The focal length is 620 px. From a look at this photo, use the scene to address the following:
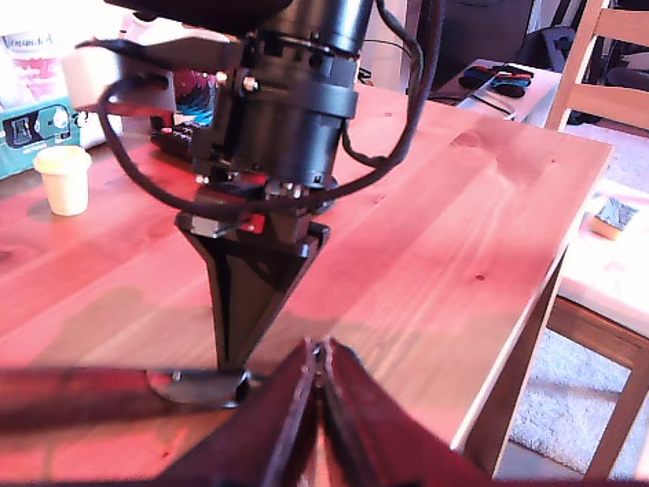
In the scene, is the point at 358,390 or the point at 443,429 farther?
the point at 443,429

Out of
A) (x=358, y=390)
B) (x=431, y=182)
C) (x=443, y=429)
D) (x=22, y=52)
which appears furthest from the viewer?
(x=431, y=182)

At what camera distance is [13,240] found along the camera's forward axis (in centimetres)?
41.5

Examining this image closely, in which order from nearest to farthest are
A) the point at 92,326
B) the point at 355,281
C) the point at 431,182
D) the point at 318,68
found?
the point at 318,68
the point at 92,326
the point at 355,281
the point at 431,182

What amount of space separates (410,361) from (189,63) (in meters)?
0.196

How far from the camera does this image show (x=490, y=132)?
2.160ft

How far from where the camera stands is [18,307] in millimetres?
359

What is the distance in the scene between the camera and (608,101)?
1.021 meters

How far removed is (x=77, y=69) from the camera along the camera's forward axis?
265 millimetres

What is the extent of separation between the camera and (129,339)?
343 mm

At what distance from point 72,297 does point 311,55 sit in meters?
0.214

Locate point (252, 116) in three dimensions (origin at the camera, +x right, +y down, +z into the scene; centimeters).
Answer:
(-3.1, -5.5, 26.5)

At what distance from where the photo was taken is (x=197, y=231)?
27.7 cm

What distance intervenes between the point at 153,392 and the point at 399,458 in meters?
0.236

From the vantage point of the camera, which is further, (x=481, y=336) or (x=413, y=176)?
(x=413, y=176)

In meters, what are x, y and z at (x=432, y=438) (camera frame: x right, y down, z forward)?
(0.016, 0.028, 0.091)

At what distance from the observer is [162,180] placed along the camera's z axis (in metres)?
0.505

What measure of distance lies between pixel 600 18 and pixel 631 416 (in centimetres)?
60.1

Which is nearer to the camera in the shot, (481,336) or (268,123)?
(268,123)

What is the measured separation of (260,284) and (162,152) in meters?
0.299

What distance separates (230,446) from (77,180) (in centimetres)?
39.0

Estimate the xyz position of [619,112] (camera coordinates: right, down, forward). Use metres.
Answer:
(0.474, -0.212, 1.018)

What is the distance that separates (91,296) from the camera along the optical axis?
0.371 m
